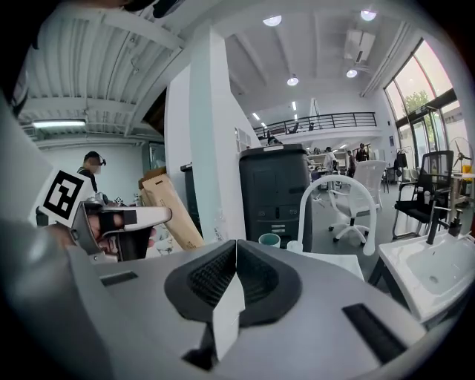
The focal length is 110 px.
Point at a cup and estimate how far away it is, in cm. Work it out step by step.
Pixel: (269, 240)
Endpoints: (259, 236), (280, 241)
Span in the image = sqrt((280 - 259)^2 + (241 - 236)^2) = 22 px
Real span ≈ 7.8 cm
Depth = focal length * real span / span in the image = 110 * 7.8 / 22 = 39.0 cm
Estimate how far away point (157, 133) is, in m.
2.426
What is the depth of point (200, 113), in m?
0.574
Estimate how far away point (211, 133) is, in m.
0.555
